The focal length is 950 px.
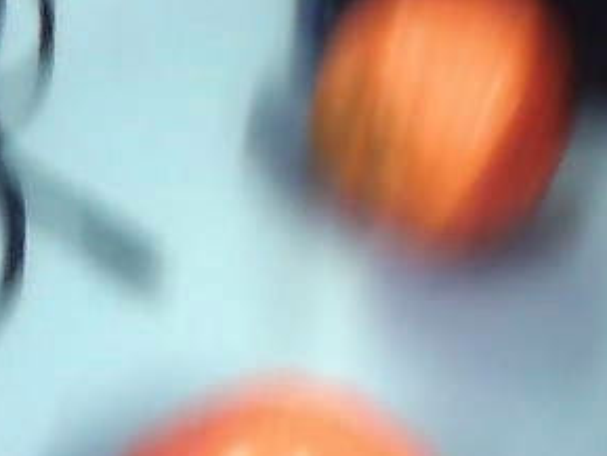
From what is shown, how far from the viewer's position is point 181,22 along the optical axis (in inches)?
13.19

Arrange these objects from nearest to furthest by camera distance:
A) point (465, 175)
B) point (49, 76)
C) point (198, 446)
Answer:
point (198, 446)
point (465, 175)
point (49, 76)

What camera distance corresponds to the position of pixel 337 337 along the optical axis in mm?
265

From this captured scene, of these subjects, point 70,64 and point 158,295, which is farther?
point 70,64

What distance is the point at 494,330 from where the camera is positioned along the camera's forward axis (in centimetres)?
27.3

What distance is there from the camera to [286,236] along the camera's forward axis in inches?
11.21

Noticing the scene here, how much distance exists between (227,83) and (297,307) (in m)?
0.090

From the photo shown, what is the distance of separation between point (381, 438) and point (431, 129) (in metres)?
0.095

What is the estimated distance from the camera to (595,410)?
0.261 meters

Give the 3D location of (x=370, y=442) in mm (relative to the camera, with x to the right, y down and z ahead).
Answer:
(12, 39, 173)

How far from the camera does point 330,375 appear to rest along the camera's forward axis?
258 millimetres

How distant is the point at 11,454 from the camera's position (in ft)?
0.768

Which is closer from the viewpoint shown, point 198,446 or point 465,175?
point 198,446

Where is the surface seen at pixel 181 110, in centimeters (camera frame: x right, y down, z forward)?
(-3.9, -3.8, 31.0)

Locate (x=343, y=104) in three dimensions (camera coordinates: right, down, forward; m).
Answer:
(0.011, -0.033, 0.257)

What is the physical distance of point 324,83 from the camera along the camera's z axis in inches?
10.39

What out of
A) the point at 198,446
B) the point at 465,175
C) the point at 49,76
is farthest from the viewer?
the point at 49,76

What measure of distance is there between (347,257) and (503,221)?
0.048m

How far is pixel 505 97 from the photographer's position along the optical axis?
0.799ft

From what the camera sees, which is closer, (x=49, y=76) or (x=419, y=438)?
(x=419, y=438)

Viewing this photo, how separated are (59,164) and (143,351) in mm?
69

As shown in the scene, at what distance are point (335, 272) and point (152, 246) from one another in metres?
0.053

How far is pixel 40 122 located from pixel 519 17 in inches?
5.78
